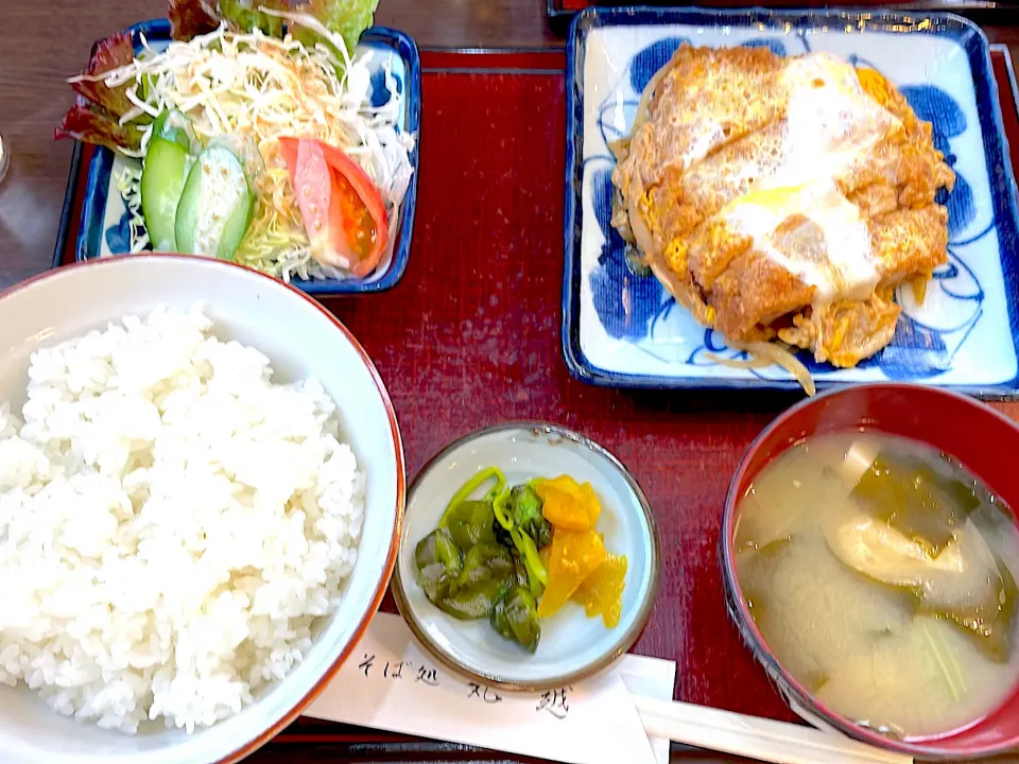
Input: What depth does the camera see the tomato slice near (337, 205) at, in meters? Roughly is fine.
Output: 0.43 m
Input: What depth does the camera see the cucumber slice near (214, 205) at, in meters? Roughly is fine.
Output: 0.42 m
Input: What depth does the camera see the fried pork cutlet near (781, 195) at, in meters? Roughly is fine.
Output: 0.42 m
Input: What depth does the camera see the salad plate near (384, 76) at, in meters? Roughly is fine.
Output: 0.46 m
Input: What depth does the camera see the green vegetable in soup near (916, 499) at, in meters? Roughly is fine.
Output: 0.36 m
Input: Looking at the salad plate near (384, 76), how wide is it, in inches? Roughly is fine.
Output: 5 in
